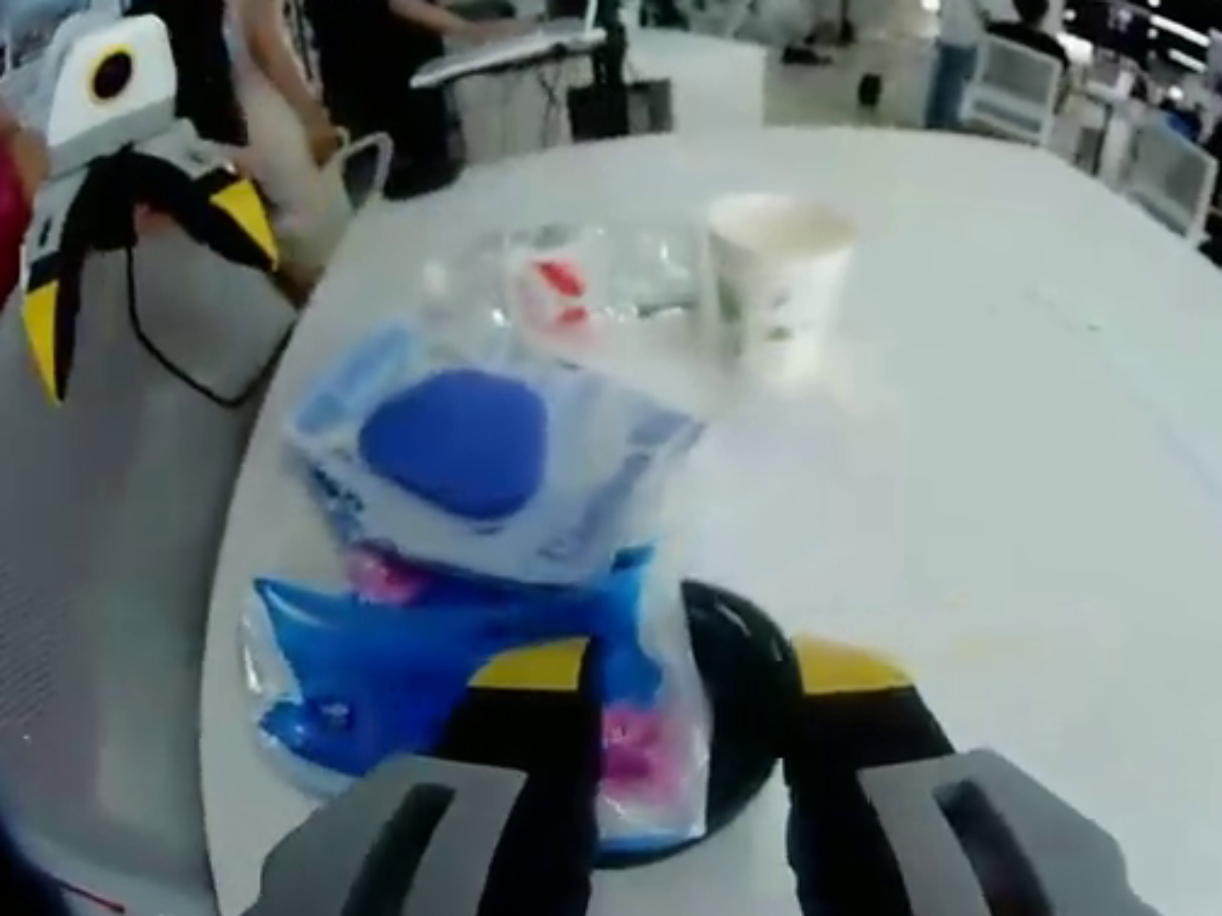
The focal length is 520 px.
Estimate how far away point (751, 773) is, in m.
0.13
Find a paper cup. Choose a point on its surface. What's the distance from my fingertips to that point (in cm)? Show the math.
Where the fingertips would meet: pixel (728, 628), depth ≈ 12.8 cm
Paper cup: pixel (764, 256), depth ≈ 20.6 cm
Forward = object depth - fingertip depth = 20.6 - 12.8 = 7.8 cm
Right of the fingertips ≈ 2.1 cm
Down from the fingertips ≈ -12.3 cm
Straight-line distance = √(forward² + right² + down²) = √(7.8² + 2.1² + (-12.3)²) = 14.7 cm
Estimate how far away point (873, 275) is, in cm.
34.0
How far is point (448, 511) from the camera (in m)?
0.19
